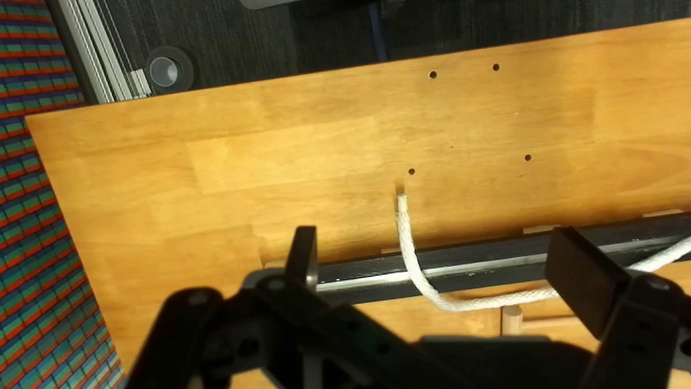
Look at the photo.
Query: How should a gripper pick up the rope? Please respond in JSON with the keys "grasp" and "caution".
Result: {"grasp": "Pinch it across its thickness near the free end", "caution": "It is flexible, so lift slowly and expect it to bend"}
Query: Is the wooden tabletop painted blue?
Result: No, the tabletop has a yellowish-brown wood finish.
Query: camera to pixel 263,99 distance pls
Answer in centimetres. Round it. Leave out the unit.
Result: 58
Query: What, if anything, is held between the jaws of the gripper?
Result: The gripper does not appear to be holding anything, as its jaws are open and apart.
